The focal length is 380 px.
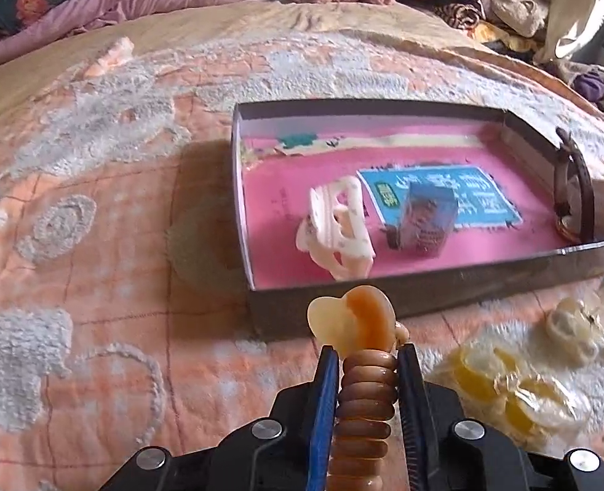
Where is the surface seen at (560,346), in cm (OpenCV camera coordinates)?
(15.9, 6.3, 19.0)

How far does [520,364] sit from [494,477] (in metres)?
0.133

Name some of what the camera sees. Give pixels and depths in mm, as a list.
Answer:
- small blue box [428,216]: 220 mm
- pink floor [489,245]: 249 mm
- dark brown strap [587,200]: 236 mm
- tan ribbed plastic hair clip [360,432]: 99 mm

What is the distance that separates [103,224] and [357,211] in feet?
0.622

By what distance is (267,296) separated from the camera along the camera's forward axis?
0.170 m

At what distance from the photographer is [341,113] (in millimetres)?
353

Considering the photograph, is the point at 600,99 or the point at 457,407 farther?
the point at 600,99

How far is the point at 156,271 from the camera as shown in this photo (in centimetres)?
22.7

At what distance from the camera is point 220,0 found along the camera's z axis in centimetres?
118.8

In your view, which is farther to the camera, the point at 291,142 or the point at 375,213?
the point at 291,142

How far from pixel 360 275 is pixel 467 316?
0.069 m

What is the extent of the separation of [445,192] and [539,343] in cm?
11.3

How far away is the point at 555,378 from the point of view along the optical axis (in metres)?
0.176

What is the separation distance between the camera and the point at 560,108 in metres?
0.512

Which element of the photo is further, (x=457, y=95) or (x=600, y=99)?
(x=600, y=99)

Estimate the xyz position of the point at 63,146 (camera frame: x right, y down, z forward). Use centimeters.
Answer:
(-27.4, -11.3, 35.7)

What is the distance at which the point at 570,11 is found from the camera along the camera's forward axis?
3.851ft

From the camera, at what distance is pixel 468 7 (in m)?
1.314
